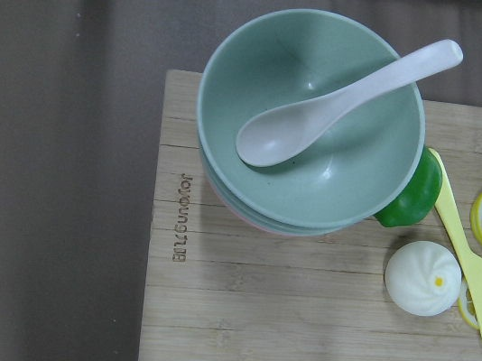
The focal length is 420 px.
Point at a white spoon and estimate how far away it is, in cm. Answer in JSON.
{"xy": [274, 135], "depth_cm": 28.3}
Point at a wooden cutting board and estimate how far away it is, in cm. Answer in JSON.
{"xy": [243, 298], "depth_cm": 33.9}
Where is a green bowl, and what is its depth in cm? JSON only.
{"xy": [289, 56], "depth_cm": 28.1}
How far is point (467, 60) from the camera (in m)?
0.38
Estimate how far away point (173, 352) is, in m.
0.33
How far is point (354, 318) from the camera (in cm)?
34.9
